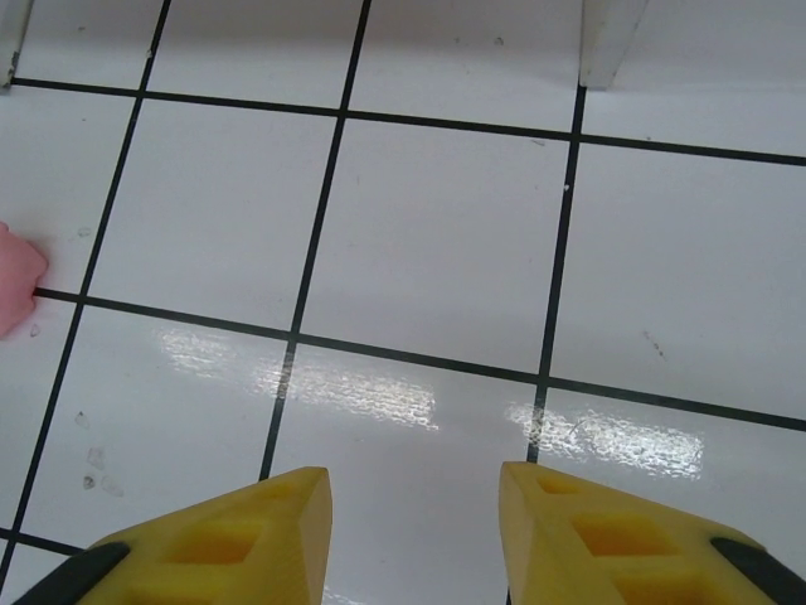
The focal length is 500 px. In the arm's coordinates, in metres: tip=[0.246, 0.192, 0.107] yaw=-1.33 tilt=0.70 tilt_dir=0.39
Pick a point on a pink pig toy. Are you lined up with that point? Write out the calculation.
Pink pig toy: pixel (23, 265)
Where the gripper would land, going straight down: (445, 455)
Offset right in the picture ≈ -0.173 m
Offset up in the picture ≈ 0.080 m
Picture right, in the arm's axes = (cos(yaw), sin(yaw)) = (cos(-1.33), sin(-1.33)) = (0.238, -0.971)
Picture up, in the arm's axes = (-sin(yaw), cos(yaw)) = (0.971, 0.238)
Move = offset right × picture right + offset up × picture up = -0.173 × (0.238, -0.971) + 0.080 × (0.971, 0.238) = (0.037, 0.187) m
Target = tip + move = (0.246, 0.192) + (0.037, 0.187) = (0.283, 0.379) m
Length of the move = √(0.037² + 0.187²) = 0.191 m
Lined up (within 0.02 m)? 0.191 ≥ 0.02, so no
